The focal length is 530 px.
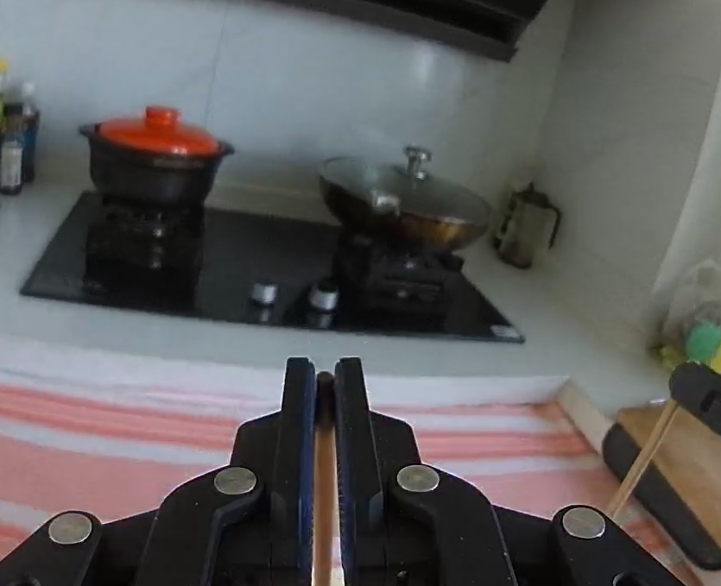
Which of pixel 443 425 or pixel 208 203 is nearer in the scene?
pixel 443 425

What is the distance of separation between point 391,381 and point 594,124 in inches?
29.83

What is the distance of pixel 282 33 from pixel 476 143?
506 mm

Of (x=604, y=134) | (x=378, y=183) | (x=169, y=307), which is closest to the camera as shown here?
(x=169, y=307)

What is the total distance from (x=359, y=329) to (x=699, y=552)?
548 mm

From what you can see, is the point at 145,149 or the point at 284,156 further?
the point at 284,156

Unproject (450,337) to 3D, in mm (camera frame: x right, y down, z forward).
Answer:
(135, 67, 793)

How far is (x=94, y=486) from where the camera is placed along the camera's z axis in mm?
436

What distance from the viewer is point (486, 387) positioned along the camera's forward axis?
722 mm

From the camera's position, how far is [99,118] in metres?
0.928

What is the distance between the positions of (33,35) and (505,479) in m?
1.101

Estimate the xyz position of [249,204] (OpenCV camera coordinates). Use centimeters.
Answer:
(-23.3, -18.3, 109.0)

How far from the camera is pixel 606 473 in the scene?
653 mm

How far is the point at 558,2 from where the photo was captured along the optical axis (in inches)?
42.22

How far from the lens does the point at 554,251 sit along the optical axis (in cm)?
114.3

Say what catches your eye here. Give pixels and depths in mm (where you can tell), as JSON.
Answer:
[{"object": "black hob", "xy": [255, 263], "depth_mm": 841}, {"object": "wooden chopstick", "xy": [324, 539]}, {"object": "lidded wok", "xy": [406, 207], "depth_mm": 774}, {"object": "pink striped cloth", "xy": [47, 444], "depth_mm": 455}, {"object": "orange-lidded pot", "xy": [155, 168], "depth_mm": 694}]

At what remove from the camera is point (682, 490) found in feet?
1.765

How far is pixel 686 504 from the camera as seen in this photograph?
52.2cm
